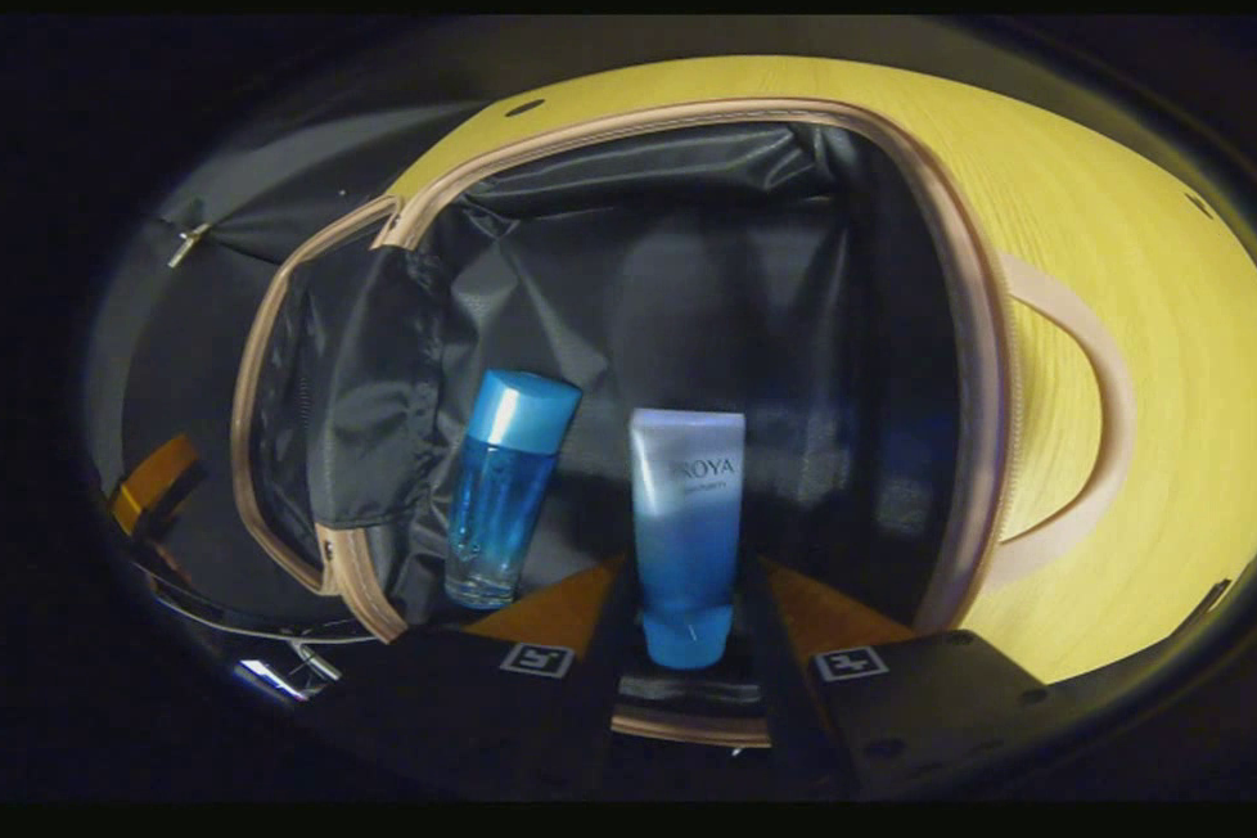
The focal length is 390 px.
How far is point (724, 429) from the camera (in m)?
0.12
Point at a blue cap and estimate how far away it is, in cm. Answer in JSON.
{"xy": [688, 635], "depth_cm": 13.1}
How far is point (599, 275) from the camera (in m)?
0.18
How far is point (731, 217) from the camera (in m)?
0.17
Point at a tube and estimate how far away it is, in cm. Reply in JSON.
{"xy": [688, 442], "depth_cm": 11.8}
